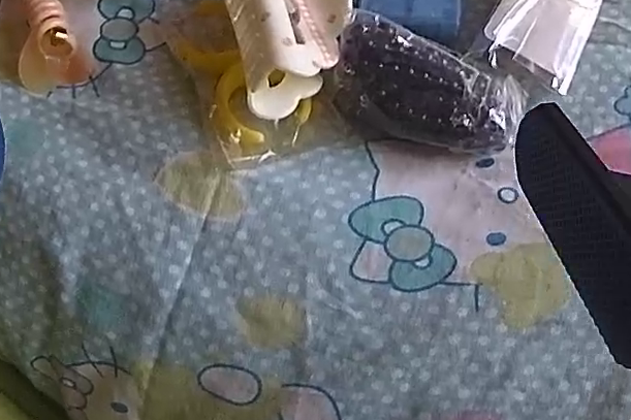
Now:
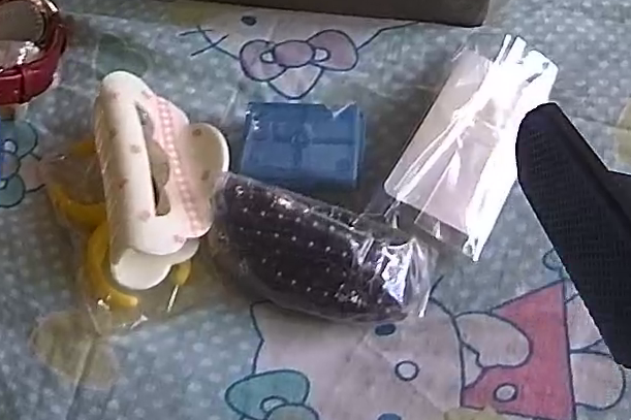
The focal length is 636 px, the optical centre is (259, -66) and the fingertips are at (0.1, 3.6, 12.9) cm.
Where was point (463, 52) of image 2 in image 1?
out of view
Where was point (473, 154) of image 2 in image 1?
[556, 10]
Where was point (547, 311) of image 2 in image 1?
[622, 147]
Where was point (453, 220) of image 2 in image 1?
[543, 61]
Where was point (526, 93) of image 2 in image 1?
out of view
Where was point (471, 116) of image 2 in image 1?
out of view
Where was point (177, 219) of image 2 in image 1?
[312, 49]
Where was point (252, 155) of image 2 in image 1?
[369, 5]
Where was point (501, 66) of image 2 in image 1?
out of view
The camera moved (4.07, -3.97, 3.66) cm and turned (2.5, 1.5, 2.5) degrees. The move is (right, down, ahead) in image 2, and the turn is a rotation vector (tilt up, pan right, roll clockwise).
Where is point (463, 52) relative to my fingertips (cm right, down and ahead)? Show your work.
Match in image 1: out of view, so can't triangulate
Depth by eye ≈ 23.7 cm
Right of the camera ≈ 8.0 cm
Down from the camera ≈ 4.6 cm
From the fingertips = (right, down, depth) - fingertips = (8.0, 4.6, 23.7) - (0.1, 3.6, 12.9) = (7.9, 1.0, 10.8) cm
Between the fingers? no
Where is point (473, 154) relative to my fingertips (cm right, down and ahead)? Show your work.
Match in image 1: (556, 10)
Lens distortion: too large to triangulate
Depth by eye ≈ 20.0 cm
Right of the camera ≈ 7.3 cm
Down from the camera ≈ 7.5 cm
From the fingertips = (right, down, depth) - fingertips = (7.3, 7.5, 20.0) - (0.1, 3.6, 12.9) = (7.2, 3.9, 7.1) cm
Between the fingers? no
